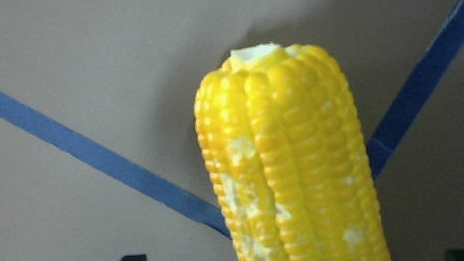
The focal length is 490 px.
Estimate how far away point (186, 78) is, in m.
0.181
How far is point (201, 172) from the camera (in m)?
0.189
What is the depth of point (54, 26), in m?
0.182
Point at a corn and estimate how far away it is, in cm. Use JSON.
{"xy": [281, 142], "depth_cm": 13.0}
